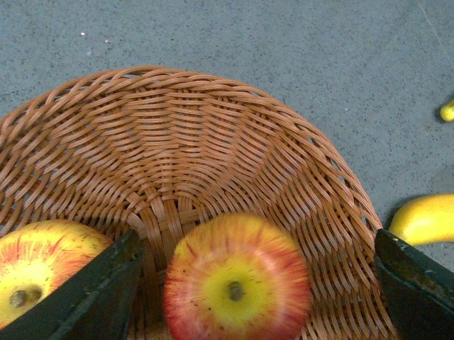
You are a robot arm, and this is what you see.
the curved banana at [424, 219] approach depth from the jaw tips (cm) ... 9.0
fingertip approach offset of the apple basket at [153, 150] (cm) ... 11.8
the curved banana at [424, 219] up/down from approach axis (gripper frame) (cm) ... down: 6.8
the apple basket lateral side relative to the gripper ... left
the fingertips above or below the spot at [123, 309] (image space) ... above
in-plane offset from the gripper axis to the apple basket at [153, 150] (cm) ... left: 6.4, down: 2.2
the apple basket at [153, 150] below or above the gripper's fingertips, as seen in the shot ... above
